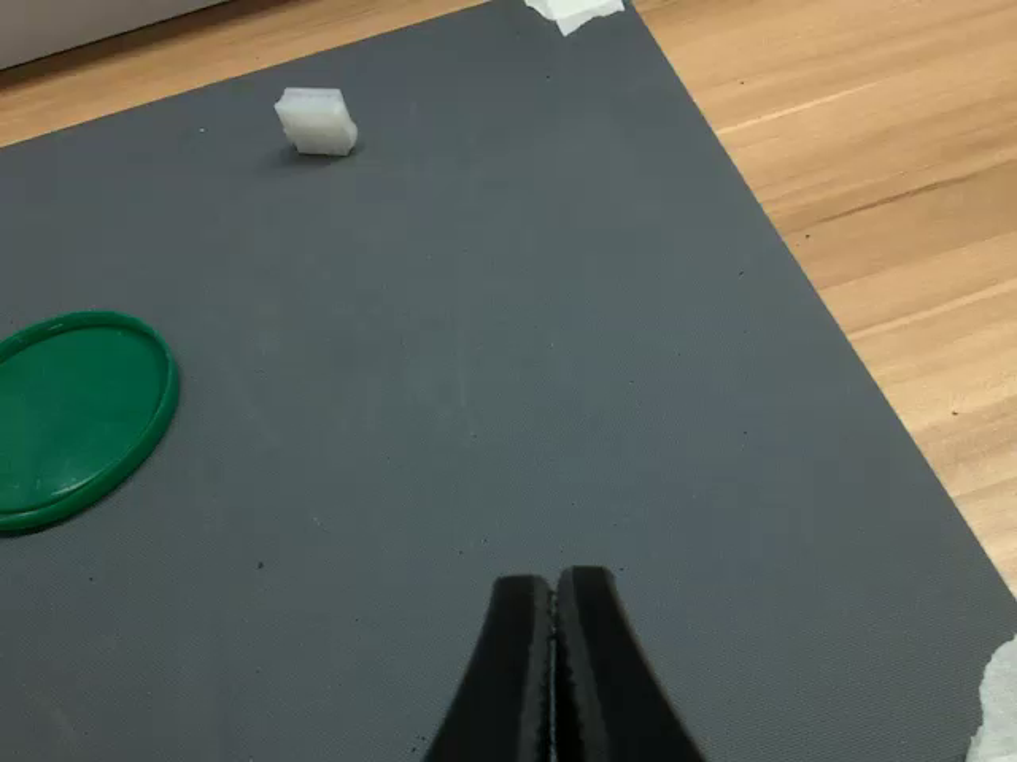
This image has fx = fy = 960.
Compared with the green lid, which side edge of the frame is the white terminal farther from, left or right?
Options: right | left
-> left
To put the white terminal at the image centre by turning the camera, should the camera turn right or left?
Options: left | right
-> left
Would taping a card over the left half of the image leave the green lid mostly uncovered?
Options: yes | no
-> no
